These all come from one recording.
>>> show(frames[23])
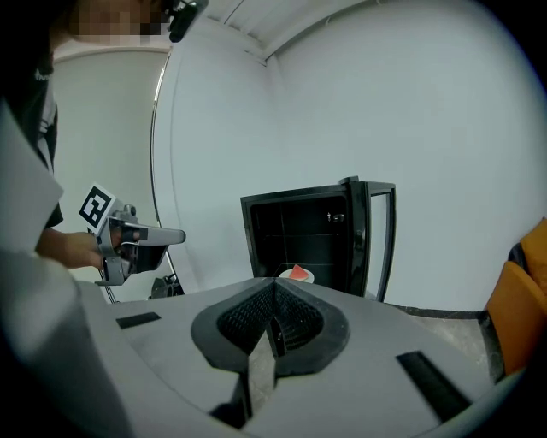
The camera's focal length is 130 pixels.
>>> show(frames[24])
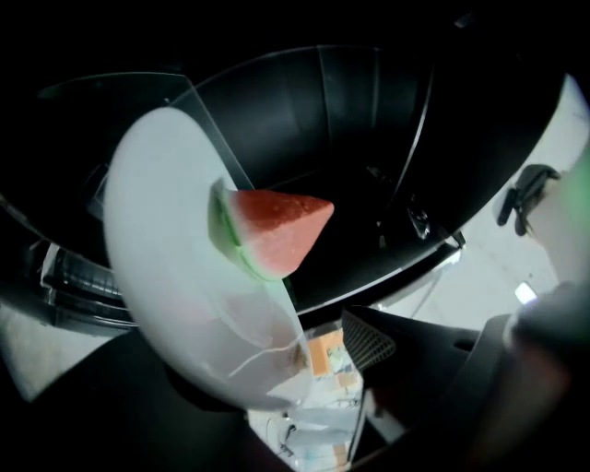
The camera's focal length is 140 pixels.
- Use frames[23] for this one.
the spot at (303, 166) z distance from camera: 103.5 centimeters.
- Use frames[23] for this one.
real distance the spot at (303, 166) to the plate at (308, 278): 87.3 centimeters.
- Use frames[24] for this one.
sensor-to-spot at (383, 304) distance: 20.7 centimeters.
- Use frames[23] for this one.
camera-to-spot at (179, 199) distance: 60.3 centimeters.
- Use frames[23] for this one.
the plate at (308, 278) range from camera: 50.0 centimeters.
